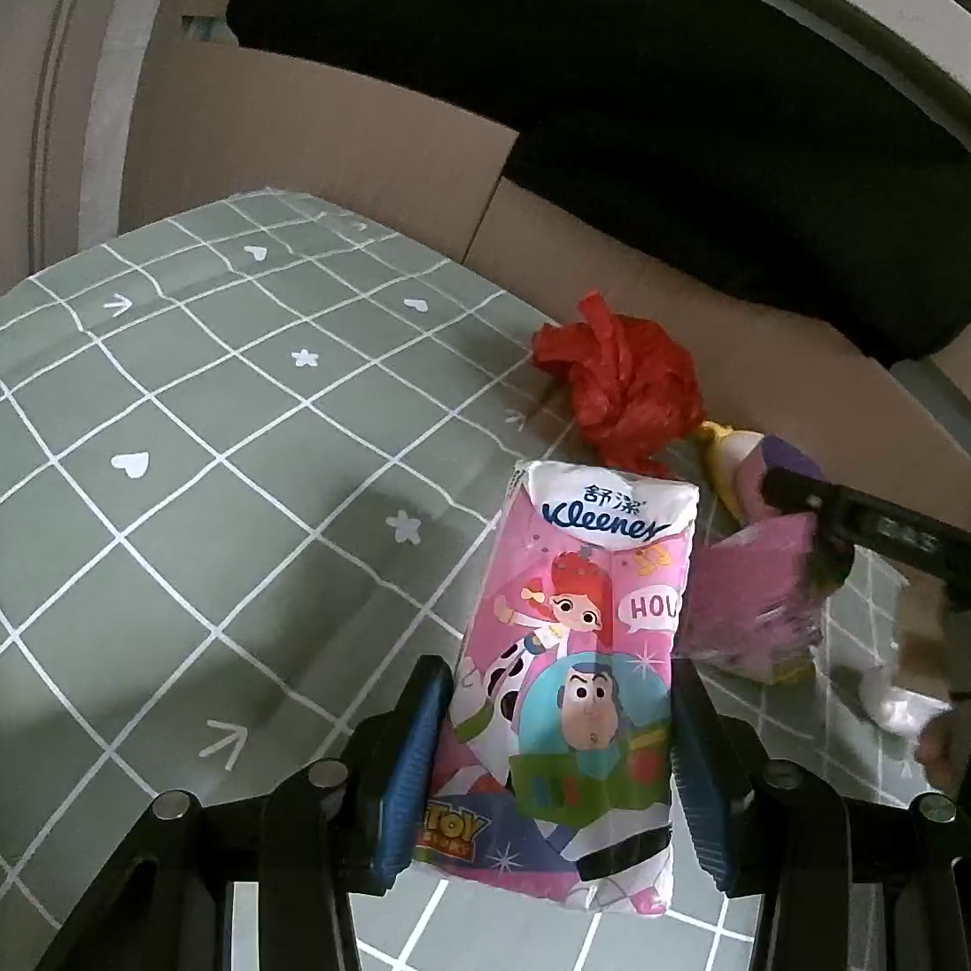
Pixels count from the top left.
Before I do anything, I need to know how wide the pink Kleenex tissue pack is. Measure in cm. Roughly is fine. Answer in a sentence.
My estimate is 4 cm.

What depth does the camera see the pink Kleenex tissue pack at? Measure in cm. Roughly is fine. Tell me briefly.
Close to 9 cm.

